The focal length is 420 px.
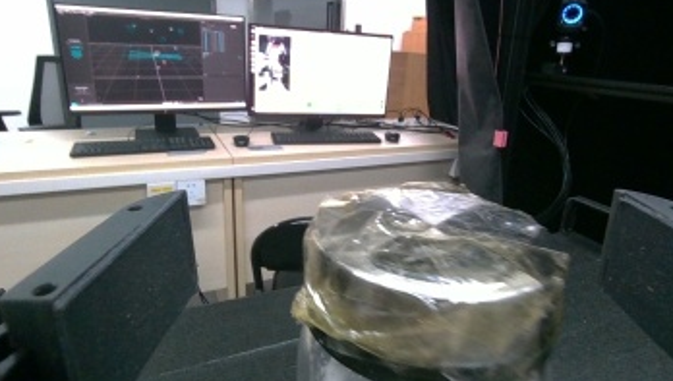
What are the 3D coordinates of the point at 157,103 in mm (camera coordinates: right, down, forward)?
(-648, -317, 1543)

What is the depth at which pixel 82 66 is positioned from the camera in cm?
141.2

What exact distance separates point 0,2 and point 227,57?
8.214 ft

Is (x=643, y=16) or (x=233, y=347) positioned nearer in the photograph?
(x=233, y=347)

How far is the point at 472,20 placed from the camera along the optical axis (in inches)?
49.94

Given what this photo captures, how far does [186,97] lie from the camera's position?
1.58m

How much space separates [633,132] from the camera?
3.786 ft

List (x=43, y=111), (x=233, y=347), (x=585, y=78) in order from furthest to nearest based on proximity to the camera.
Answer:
(x=43, y=111) > (x=585, y=78) > (x=233, y=347)

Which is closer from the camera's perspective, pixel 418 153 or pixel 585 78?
pixel 585 78

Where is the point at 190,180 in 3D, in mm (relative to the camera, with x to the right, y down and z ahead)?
(-463, -32, 1358)

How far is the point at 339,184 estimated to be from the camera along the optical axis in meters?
1.59

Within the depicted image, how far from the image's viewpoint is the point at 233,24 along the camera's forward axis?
5.159ft

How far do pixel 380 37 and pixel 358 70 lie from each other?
6.44 inches

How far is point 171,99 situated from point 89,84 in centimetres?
25.7

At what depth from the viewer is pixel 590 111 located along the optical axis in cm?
128.8

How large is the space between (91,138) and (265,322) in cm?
122.3

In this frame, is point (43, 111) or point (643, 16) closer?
point (643, 16)

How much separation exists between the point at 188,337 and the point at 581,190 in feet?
4.23

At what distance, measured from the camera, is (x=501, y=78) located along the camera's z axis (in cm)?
132.4

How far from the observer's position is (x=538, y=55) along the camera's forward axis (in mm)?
1298

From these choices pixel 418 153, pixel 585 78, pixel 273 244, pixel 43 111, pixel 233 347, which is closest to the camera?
pixel 233 347

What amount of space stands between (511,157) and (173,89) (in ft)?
4.05

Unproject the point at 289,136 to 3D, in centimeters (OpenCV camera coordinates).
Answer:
(-19.1, -22.2, 172.2)
